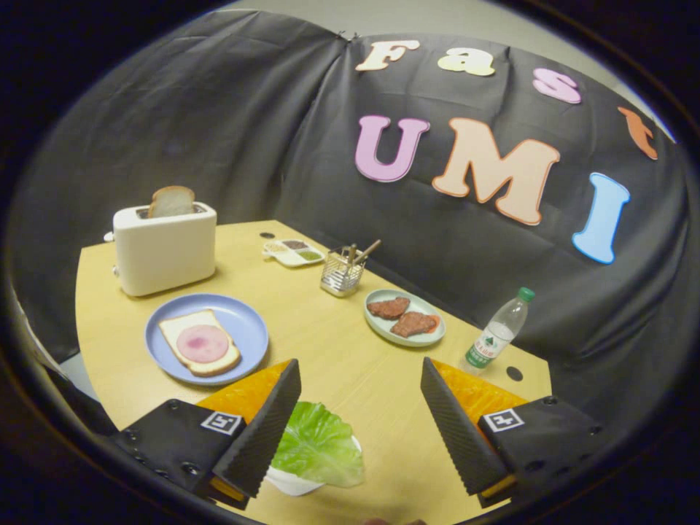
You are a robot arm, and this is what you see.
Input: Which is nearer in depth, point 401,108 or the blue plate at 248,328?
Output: the blue plate at 248,328
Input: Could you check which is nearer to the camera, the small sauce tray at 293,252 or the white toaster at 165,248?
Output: the white toaster
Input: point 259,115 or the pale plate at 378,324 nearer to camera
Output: the pale plate at 378,324
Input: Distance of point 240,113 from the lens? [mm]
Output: 724 millimetres
